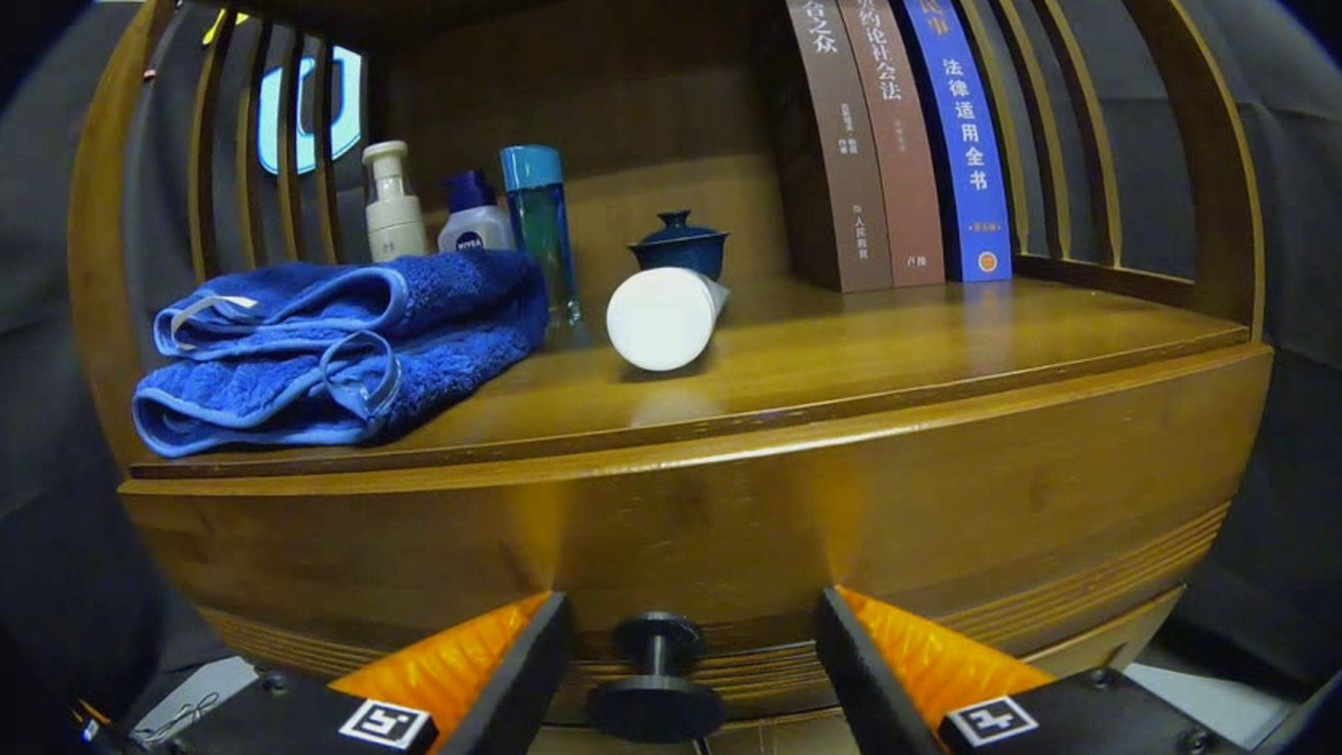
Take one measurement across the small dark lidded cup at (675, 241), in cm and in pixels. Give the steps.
Real size ≈ 5.4 cm
Endpoints: (646, 237), (723, 249)
Size in the image = sqrt((723 - 646)^2 + (249 - 237)^2) = 78 px
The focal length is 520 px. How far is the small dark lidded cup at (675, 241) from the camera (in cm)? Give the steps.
Distance = focal length * real size / size in the image = 520 * 5.4 / 78 = 36.0 cm
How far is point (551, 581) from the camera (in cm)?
13.0
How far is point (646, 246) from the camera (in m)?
0.35
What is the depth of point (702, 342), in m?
0.18
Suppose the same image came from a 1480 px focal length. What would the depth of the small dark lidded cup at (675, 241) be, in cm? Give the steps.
Distance = focal length * real size / size in the image = 1480 * 5.4 / 78 = 102.5 cm
